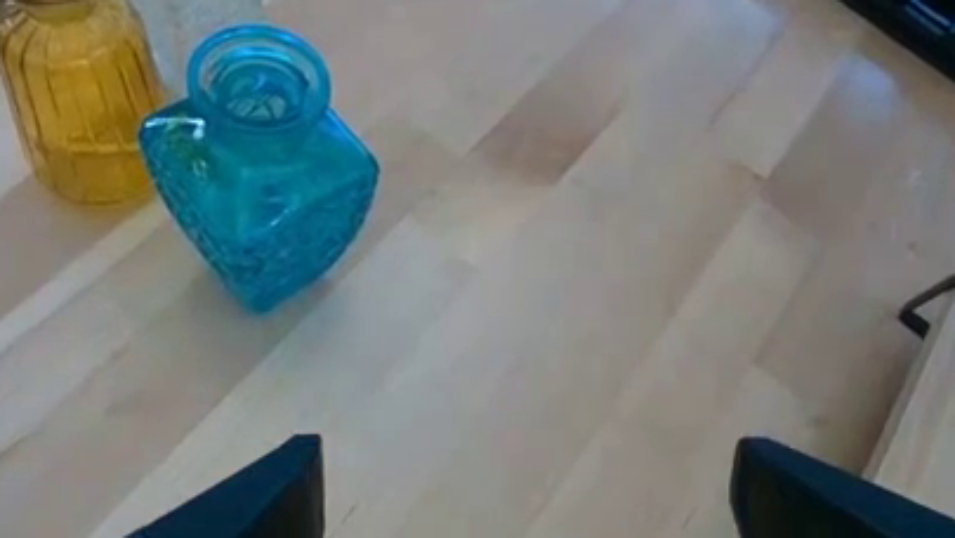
To make the teal squarish vase at pixel [258, 161] bump the amber vase at pixel [64, 22] by a sideways shove, should the shove go rightward or leftward, as the camera sees it?
Leftward.
With the camera looking straight north, which compass direction, west or east, leads from the teal squarish vase at pixel [258, 161] toward the amber vase at pixel [64, 22]?
West.
